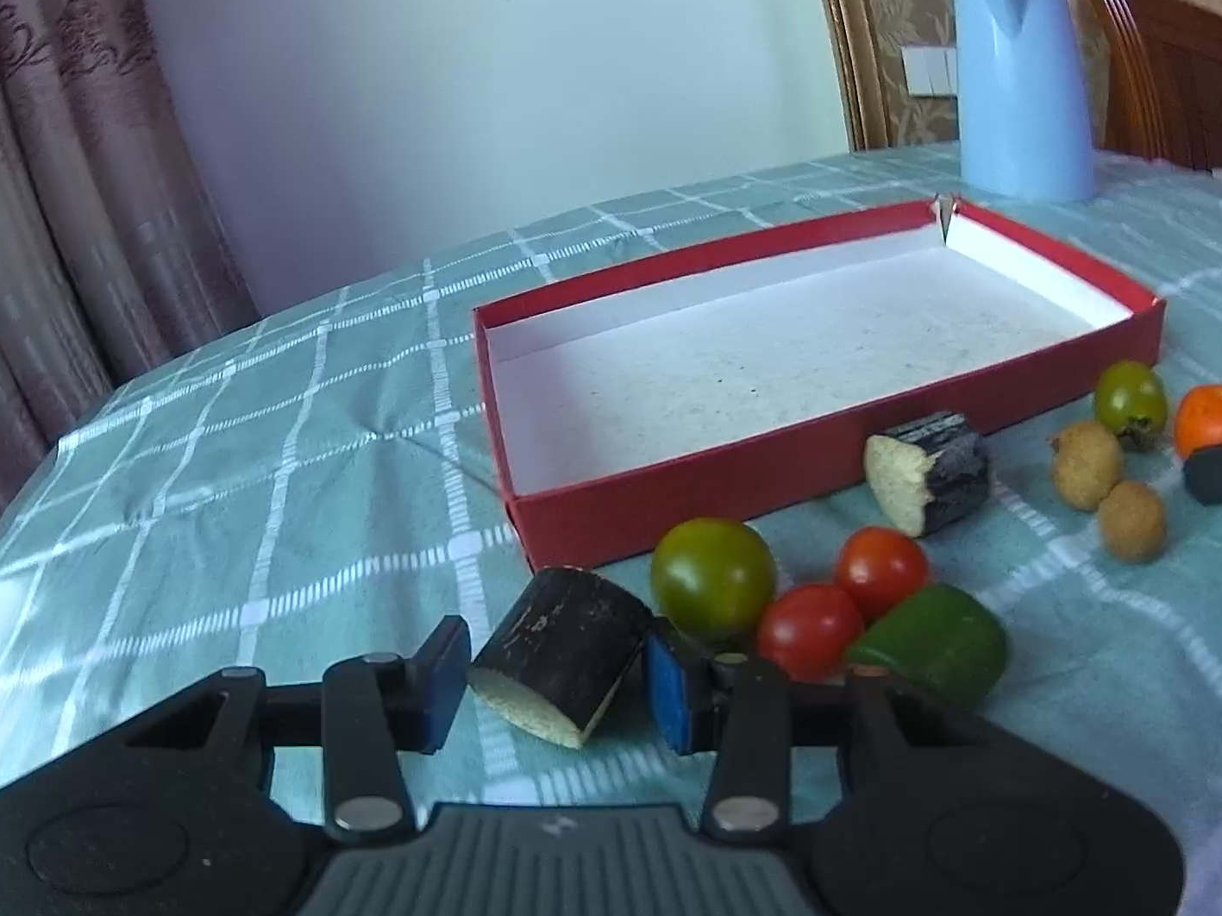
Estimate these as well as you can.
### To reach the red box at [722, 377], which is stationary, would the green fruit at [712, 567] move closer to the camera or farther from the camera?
farther

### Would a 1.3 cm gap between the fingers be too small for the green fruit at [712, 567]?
Yes.

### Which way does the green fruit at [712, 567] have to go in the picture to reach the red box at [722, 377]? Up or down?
up

